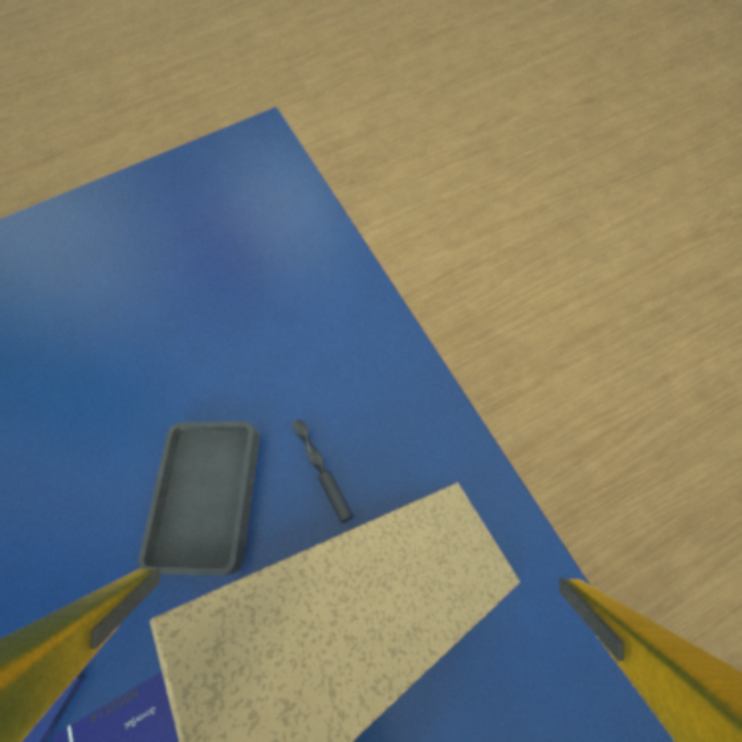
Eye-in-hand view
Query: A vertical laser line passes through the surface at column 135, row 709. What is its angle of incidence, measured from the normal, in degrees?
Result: Approximately 0 deg
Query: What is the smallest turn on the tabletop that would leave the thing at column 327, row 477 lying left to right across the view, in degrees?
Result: Approximately 60 deg
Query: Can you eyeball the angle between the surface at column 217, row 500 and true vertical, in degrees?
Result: Approximately 90 deg
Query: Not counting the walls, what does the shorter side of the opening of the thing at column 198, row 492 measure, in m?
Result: Approximately 0.066 meters
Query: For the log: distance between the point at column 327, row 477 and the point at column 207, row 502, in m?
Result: Approximately 0.100 meters
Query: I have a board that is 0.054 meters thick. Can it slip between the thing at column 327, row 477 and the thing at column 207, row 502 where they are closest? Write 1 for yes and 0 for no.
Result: 0
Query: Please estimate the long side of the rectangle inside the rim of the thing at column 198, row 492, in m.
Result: Approximately 0.106 meters
